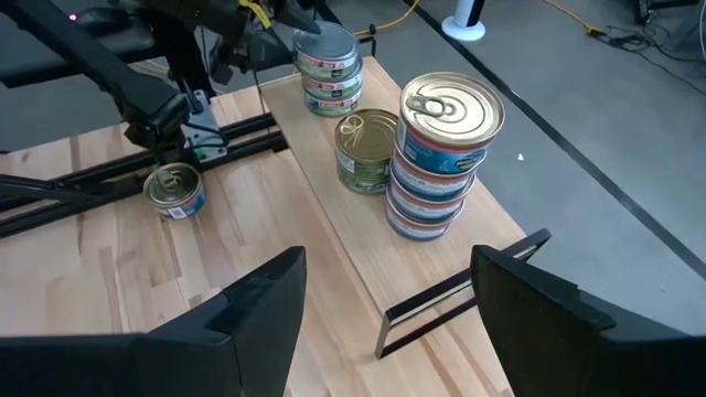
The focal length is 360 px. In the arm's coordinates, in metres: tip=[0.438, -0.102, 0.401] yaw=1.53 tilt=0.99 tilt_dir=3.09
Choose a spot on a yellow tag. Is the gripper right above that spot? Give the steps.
Yellow tag: at (263, 18)
Where the gripper would land: below the picture
Gap right in the picture ≈ -0.118 m
Gap up in the picture ≈ 0.351 m
Picture right, in the arm's axes = (cos(yaw), sin(yaw)) = (cos(1.53), sin(1.53)) = (0.041, 0.999)
Picture up, in the arm's axes = (-sin(yaw), cos(yaw)) = (-0.999, 0.041)
Move = gap right × picture right + gap up × picture up = -0.118 × (0.041, 0.999) + 0.351 × (-0.999, 0.041) = (-0.355, -0.103) m
New position = tip + move = (0.438, -0.102) + (-0.355, -0.103) = (0.083, -0.205) m
Distance to move = √((-0.355)² + (-0.103)²) = 0.370 m
Lined up (within 0.02 m)? 0.370 ≥ 0.02, so no
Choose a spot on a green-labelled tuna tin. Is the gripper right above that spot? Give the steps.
Green-labelled tuna tin: at (327, 50)
Where the gripper would land: below the picture
Gap right in the picture ≈ -0.050 m
Gap up in the picture ≈ 0.372 m
Picture right, in the arm's axes = (cos(yaw), sin(yaw)) = (cos(1.53), sin(1.53)) = (0.041, 0.999)
Picture up, in the arm's axes = (-sin(yaw), cos(yaw)) = (-0.999, 0.041)
Move = gap right × picture right + gap up × picture up = -0.050 × (0.041, 0.999) + 0.372 × (-0.999, 0.041) = (-0.374, -0.035) m
New position = tip + move = (0.438, -0.102) + (-0.374, -0.035) = (0.064, -0.137) m
Distance to move = √((-0.374)² + (-0.035)²) = 0.376 m
Lined up (within 0.02 m)? 0.376 ≥ 0.02, so no
